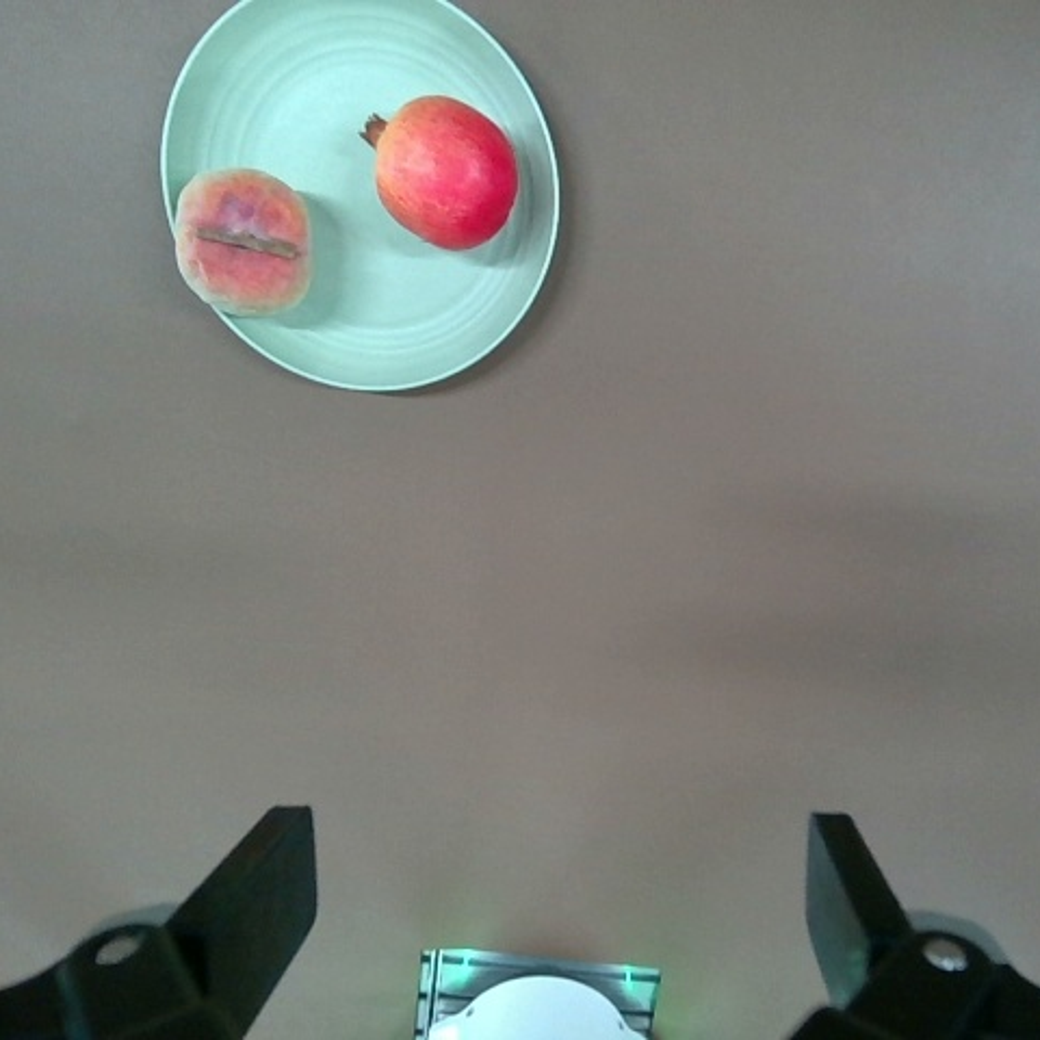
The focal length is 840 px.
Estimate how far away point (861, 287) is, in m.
0.530
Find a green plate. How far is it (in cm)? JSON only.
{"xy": [276, 96], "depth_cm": 48.3}
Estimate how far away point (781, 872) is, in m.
0.663
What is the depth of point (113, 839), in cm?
63.4
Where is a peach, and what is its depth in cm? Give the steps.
Position in the image: (241, 222)
Endpoints: (243, 170), (243, 315)
Size in the image = 315 - 170 = 145 px
Physical size: about 7.6 cm
Distance = focal length * physical size / size in the image = 840 * 7.6 / 145 = 44.0 cm
